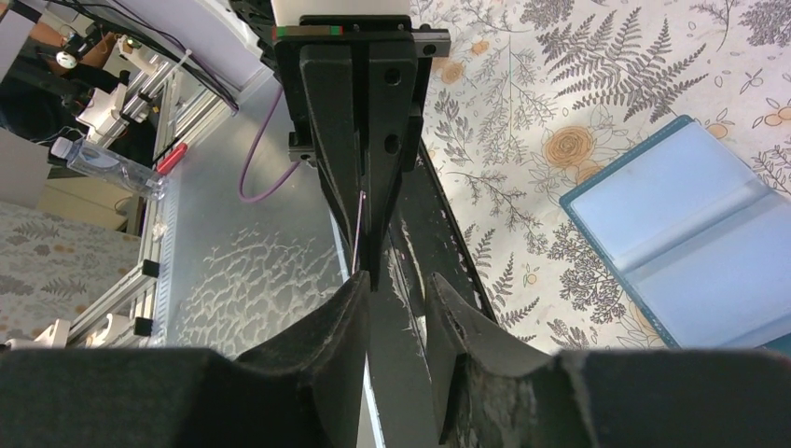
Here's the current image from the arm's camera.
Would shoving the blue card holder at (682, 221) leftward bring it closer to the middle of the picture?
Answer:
yes
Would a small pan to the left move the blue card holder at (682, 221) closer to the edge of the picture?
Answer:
yes
